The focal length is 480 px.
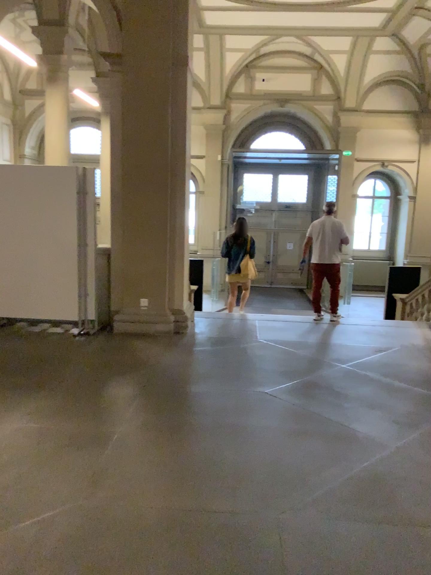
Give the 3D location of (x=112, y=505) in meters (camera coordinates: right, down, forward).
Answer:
(-0.53, 1.12, 2.43)

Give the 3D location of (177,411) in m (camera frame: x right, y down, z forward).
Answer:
(-0.29, 0.94, 3.57)

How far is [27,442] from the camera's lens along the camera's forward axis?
119 inches

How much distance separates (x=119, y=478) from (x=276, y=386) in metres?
1.83

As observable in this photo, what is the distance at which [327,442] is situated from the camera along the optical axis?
10.3 ft

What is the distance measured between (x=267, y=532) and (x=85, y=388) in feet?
7.09

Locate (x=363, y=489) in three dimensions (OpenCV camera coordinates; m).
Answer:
(0.81, 1.12, 2.63)

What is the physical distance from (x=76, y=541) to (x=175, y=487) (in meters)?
0.60

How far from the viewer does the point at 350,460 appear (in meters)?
2.94

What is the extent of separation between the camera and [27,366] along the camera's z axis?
14.3ft

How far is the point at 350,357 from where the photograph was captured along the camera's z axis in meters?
4.99

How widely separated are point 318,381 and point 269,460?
1.50 m

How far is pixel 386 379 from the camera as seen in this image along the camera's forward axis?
4.34 metres

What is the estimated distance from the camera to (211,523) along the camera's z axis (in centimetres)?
231

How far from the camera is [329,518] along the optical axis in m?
2.38

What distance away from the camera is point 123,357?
4.80 m
